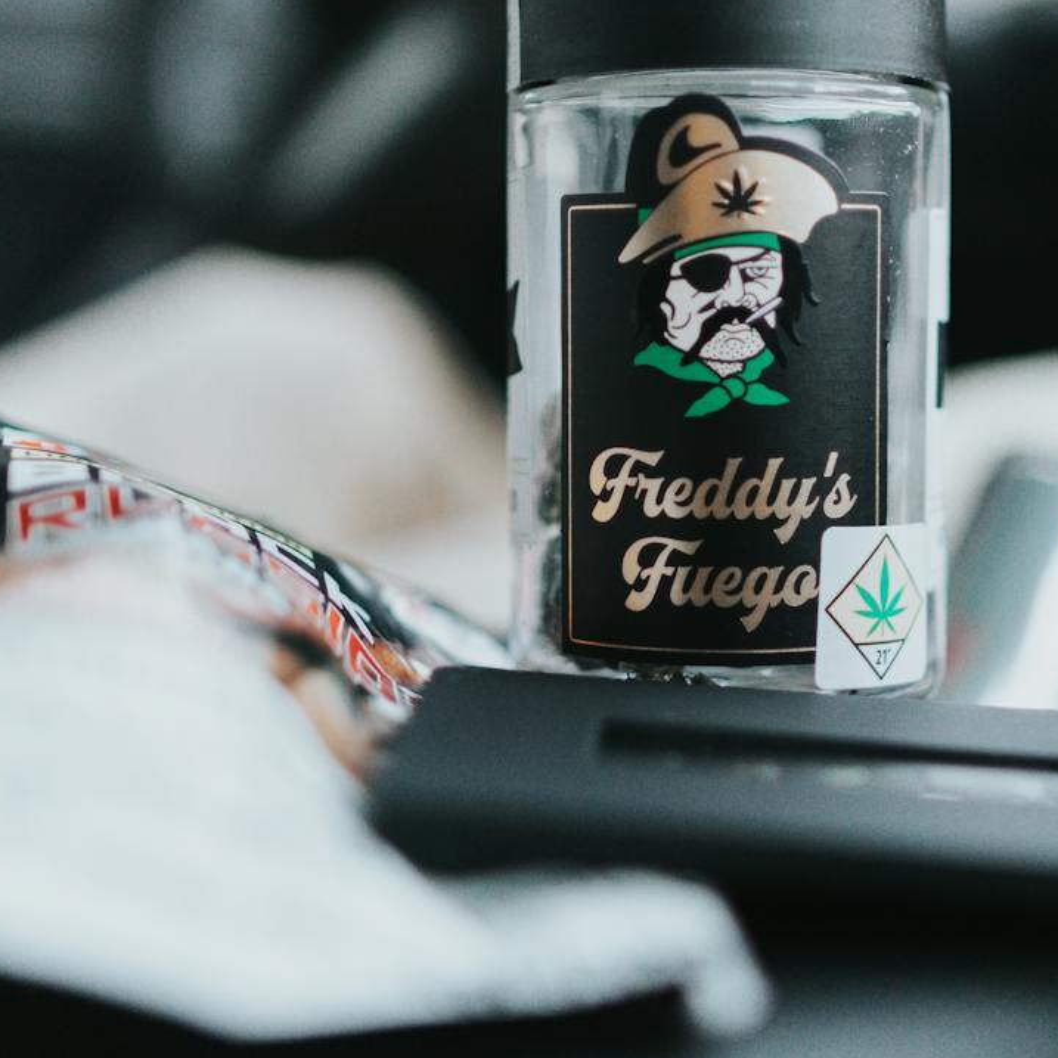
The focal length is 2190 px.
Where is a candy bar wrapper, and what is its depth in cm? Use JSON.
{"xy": [205, 548], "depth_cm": 28.9}
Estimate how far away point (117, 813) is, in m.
0.23
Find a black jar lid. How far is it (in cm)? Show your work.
Pixel: (728, 15)
Opposite edges: (511, 15), (943, 9)
Size in the image = √((943 − 511)² + (15 − 9)²) = 432 px
True size ≈ 7.0 cm
Depth = focal length × true size ÷ size in the image = 2190 × 7.0 ÷ 432 = 35.5 cm
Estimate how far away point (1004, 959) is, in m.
0.25
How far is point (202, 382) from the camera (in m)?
0.81
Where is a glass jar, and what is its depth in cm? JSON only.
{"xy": [728, 317], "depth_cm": 35.4}
